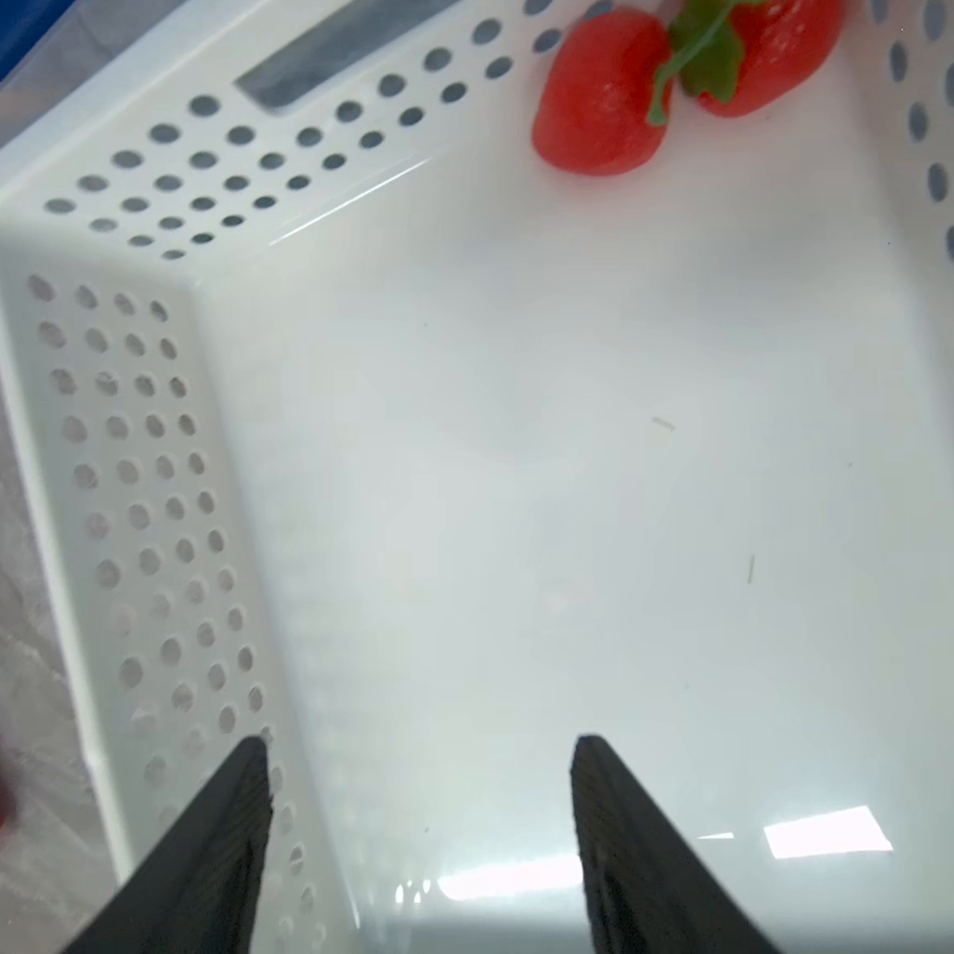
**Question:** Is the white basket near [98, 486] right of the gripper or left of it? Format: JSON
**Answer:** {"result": "left"}

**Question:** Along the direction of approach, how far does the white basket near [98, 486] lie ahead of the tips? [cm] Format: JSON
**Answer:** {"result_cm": 8.9}

